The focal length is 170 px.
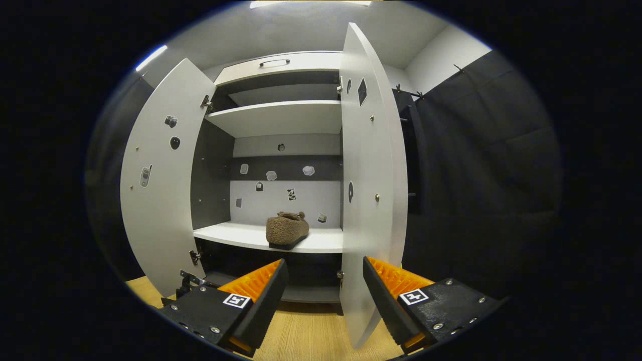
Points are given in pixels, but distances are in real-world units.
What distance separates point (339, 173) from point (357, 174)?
0.452m

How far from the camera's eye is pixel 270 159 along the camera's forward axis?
2.334ft

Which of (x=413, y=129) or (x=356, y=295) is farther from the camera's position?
(x=413, y=129)

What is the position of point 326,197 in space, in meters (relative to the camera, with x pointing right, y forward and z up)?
(0.019, 0.693, -0.063)

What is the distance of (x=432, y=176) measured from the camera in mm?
890

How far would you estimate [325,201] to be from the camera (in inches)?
27.21

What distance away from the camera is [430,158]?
3.019 feet

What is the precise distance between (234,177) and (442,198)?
1177mm

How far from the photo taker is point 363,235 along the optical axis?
208 mm

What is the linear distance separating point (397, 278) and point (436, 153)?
1.097 metres

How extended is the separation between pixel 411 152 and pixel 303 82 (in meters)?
0.856

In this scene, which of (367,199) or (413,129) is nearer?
(367,199)

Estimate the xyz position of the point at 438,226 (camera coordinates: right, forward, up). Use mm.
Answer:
(715, 767, -292)

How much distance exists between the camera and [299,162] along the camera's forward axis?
0.708 m

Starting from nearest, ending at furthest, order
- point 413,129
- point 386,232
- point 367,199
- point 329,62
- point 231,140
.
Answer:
point 386,232
point 367,199
point 329,62
point 231,140
point 413,129

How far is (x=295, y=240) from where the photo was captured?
0.402 metres

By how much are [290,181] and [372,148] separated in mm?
559

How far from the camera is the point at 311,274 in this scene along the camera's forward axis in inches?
21.33

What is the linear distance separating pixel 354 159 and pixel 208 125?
570 millimetres

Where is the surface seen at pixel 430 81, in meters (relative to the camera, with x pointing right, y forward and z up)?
(1.325, 1.229, 1.431)

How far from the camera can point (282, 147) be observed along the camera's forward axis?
0.716 metres

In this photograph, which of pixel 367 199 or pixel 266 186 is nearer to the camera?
pixel 367 199

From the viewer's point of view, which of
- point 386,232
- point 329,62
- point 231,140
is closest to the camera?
point 386,232
